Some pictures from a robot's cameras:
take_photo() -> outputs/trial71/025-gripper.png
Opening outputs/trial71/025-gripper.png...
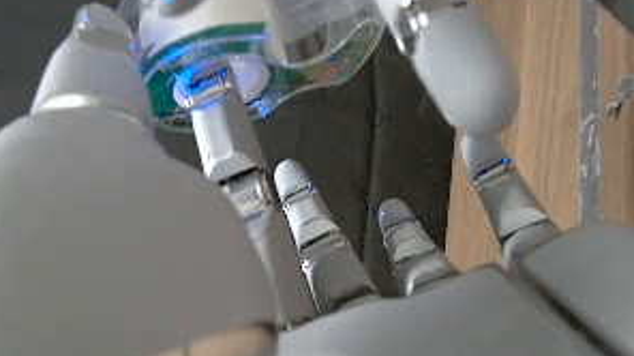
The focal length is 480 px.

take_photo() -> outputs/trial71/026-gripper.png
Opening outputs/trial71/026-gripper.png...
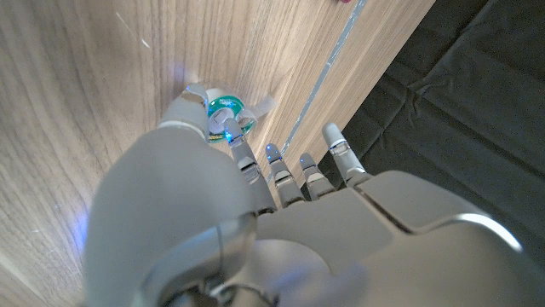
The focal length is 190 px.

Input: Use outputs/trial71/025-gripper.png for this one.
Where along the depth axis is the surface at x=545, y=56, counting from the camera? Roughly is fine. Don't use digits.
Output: fourteen inches
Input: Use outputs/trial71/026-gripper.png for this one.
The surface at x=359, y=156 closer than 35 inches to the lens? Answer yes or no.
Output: yes
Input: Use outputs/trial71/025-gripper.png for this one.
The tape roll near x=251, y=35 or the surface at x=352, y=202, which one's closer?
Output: the tape roll near x=251, y=35
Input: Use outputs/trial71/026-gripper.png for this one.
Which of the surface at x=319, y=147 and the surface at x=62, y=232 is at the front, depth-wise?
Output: the surface at x=62, y=232
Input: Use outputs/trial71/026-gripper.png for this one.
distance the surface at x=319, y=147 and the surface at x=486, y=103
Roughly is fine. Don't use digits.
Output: thirteen inches
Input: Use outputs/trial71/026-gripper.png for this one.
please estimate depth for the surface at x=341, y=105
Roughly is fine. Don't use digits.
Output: seventeen inches
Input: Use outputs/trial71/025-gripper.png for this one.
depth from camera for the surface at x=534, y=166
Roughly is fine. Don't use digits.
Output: fourteen inches
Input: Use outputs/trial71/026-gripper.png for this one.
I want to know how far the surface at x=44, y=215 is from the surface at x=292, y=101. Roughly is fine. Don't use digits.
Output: twelve inches
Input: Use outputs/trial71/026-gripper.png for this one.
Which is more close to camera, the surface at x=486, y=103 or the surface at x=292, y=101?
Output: the surface at x=292, y=101
